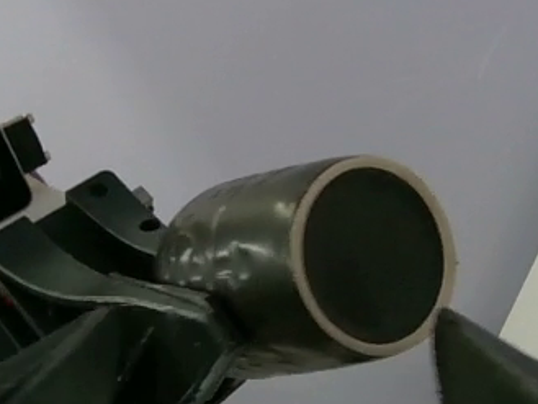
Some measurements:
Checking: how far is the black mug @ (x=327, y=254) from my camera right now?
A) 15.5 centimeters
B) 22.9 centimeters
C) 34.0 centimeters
A)
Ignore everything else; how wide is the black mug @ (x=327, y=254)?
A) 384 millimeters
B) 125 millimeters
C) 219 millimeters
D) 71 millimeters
D)
